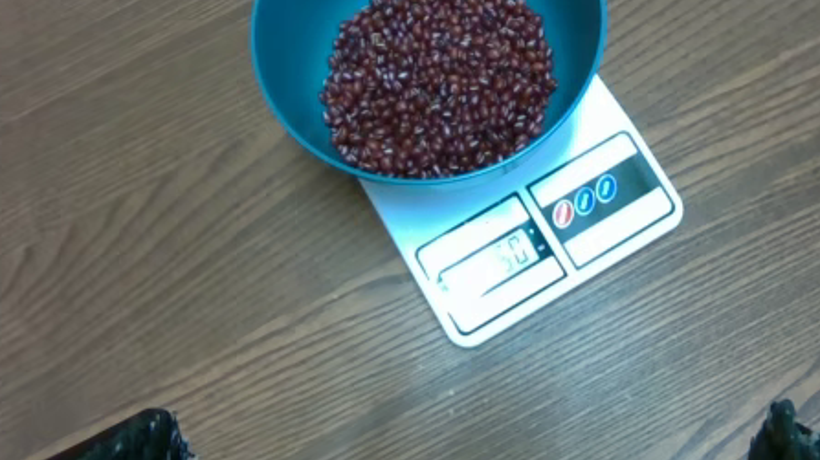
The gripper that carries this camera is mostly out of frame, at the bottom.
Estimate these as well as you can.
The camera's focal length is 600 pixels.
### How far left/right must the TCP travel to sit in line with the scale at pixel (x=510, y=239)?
0.021 meters to the right

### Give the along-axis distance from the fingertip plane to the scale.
0.230 meters

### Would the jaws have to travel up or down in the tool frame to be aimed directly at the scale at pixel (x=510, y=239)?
down

